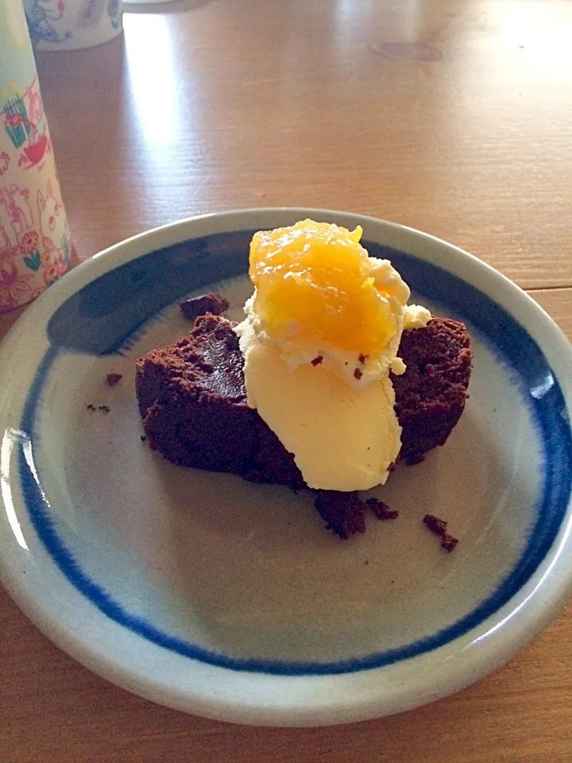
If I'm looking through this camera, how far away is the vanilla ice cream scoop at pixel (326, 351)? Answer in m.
0.281
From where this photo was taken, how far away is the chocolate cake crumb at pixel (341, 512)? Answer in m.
0.289
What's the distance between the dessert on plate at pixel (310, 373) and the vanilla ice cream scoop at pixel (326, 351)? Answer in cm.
1.0
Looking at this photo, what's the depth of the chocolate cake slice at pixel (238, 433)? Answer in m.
0.299
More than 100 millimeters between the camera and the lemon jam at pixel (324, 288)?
Yes
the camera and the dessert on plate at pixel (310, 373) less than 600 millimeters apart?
Yes
